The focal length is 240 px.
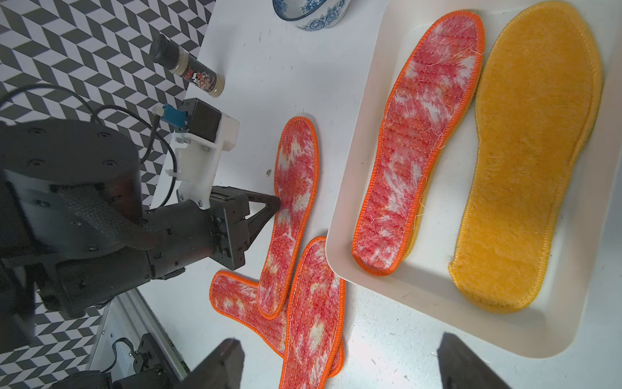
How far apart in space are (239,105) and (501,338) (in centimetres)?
43.6

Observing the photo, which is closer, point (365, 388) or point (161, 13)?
point (365, 388)

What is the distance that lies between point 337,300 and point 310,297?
3.4 centimetres

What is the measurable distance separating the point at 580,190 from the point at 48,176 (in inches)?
13.30

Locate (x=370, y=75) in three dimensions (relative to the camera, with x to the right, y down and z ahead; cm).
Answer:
(6.1, -11.2, 24.8)

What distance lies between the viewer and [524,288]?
172mm

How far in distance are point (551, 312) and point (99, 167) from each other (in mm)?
312

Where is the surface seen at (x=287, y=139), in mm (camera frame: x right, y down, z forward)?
(-30, -69, 334)

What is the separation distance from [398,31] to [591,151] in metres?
0.20

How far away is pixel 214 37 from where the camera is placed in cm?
50.5

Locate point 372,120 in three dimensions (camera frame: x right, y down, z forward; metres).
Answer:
(0.066, -0.073, 0.256)

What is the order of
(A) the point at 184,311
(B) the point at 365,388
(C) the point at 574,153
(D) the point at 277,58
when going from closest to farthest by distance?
(C) the point at 574,153 → (B) the point at 365,388 → (D) the point at 277,58 → (A) the point at 184,311

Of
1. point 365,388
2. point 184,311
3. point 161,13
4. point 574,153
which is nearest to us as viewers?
point 574,153

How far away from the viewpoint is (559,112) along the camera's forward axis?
6.98 inches

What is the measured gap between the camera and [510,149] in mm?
189

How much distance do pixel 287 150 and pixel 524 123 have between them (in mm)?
246

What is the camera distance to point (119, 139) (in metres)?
0.16

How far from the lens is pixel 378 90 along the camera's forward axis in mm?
257

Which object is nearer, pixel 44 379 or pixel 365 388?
pixel 365 388

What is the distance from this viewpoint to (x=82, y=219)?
0.483 ft

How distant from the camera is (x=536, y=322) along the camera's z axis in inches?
6.62

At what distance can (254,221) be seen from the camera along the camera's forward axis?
28.5cm
